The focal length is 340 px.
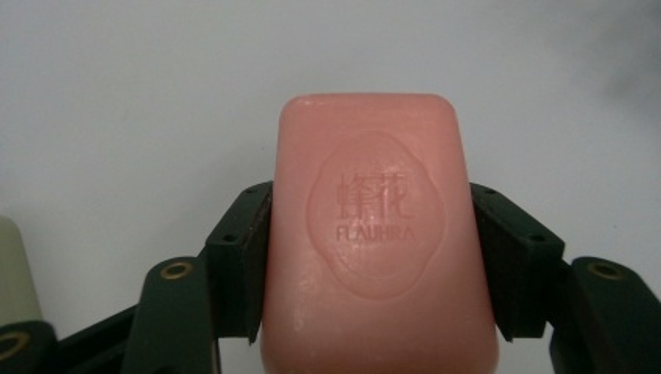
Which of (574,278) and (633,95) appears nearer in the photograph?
(574,278)

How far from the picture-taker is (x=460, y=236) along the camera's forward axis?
0.238 feet

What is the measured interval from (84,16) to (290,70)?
149mm

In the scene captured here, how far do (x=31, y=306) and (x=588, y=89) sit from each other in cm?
29.3

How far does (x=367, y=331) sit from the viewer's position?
64 mm

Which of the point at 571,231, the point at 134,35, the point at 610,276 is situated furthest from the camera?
the point at 134,35

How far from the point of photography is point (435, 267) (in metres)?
0.069

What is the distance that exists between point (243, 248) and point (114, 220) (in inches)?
4.92

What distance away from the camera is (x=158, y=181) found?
167 millimetres

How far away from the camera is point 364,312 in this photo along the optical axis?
0.065 m

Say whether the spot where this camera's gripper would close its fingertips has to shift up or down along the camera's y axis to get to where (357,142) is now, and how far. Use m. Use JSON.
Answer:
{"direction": "up", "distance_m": 0.018}

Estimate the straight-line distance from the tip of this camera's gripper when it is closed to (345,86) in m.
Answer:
0.103

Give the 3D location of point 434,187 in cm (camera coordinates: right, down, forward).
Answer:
(2.3, 0.0, 7.5)

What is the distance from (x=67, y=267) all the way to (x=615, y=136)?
27.4 centimetres

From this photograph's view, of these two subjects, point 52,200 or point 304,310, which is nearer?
point 304,310

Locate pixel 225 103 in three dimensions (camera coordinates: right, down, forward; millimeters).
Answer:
(-59, -47, 188)

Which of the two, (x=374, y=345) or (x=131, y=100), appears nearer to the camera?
(x=374, y=345)

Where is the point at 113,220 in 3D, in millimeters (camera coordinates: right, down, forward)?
(-102, 16, 157)

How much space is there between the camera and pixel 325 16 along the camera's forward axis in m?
0.221

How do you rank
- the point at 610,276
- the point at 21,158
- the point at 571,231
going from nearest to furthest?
1. the point at 610,276
2. the point at 571,231
3. the point at 21,158

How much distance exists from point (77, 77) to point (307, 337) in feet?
0.719

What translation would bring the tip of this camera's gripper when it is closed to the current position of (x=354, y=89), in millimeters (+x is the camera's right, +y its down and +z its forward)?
(4, -63, 79)

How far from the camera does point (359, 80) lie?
0.641 ft

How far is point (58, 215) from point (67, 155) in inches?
1.37

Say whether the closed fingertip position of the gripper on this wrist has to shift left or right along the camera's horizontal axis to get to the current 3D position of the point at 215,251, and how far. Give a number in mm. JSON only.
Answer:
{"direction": "left", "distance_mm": 31}

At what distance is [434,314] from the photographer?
0.216ft

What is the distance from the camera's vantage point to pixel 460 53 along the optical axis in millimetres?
205
